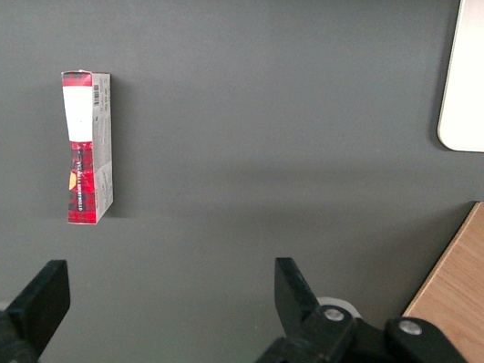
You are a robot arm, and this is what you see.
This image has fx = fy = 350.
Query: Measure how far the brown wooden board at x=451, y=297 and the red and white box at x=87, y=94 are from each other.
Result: 0.580 metres
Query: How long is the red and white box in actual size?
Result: 0.203 metres
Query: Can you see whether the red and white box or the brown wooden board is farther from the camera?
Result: the brown wooden board
